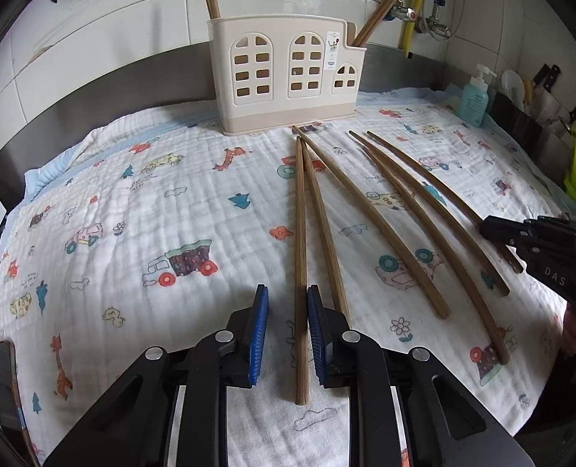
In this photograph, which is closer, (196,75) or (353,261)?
(353,261)

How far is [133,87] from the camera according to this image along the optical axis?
234mm

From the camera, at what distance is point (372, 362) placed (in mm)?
62

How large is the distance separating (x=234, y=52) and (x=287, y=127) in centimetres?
11.3

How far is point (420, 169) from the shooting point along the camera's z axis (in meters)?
0.209

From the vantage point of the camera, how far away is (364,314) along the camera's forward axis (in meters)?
0.121

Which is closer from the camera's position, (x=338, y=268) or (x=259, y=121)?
(x=338, y=268)

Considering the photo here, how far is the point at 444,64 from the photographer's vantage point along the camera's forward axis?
406 millimetres

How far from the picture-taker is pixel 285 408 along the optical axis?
8.9cm

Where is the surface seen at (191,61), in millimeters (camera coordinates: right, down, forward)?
(-141, -253, 250)

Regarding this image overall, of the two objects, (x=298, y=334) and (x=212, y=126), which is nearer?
(x=298, y=334)

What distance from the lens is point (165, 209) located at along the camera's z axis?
0.170 meters

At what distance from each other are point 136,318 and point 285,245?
0.108 meters

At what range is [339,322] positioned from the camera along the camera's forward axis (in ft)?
0.283

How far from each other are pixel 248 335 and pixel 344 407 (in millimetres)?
65

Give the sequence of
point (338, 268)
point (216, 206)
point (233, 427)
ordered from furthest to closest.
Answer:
point (216, 206) > point (338, 268) > point (233, 427)

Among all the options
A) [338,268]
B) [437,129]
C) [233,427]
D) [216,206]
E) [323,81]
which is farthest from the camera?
[437,129]

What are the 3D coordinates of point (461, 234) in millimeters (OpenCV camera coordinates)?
(145, 0, 155)

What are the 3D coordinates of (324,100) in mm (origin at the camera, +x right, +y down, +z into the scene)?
(46, -169, 257)

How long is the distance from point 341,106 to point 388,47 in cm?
26.8

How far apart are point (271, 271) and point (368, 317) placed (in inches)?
2.53

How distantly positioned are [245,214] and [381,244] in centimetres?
10.0

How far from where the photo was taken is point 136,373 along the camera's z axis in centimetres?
5.2
